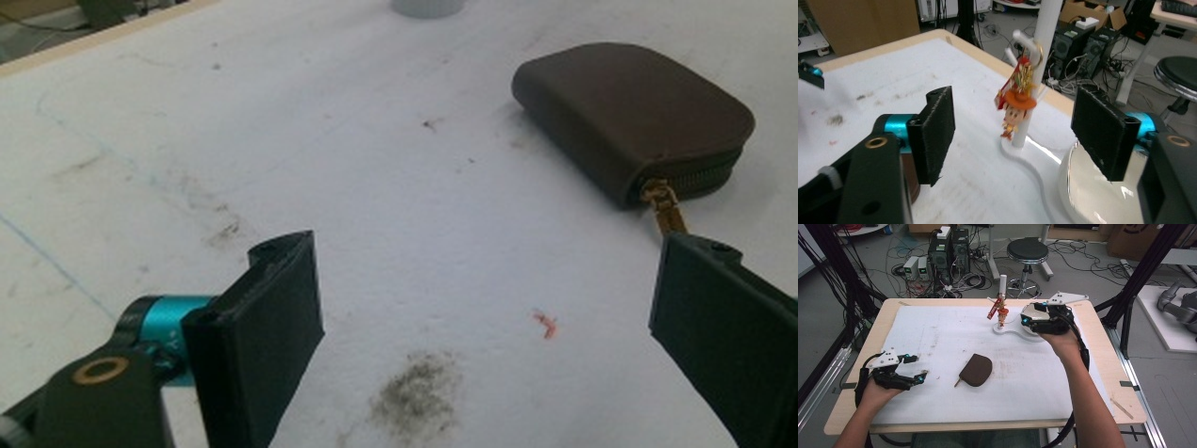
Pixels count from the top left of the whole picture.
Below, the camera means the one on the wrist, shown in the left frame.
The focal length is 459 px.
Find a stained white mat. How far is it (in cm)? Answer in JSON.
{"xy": [347, 160], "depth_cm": 23.7}
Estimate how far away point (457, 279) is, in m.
0.18
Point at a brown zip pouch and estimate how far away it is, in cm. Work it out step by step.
Location: (636, 117)
Edges: (532, 61), (725, 180)
Apparent size = sqrt((725 - 532)**2 + (180 - 61)**2) = 227 px
True size ~ 11.6 cm
Depth = focal length * true size / apparent size = 459 * 11.6 / 227 = 23.5 cm
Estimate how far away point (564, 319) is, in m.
0.17
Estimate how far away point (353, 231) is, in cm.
20.0
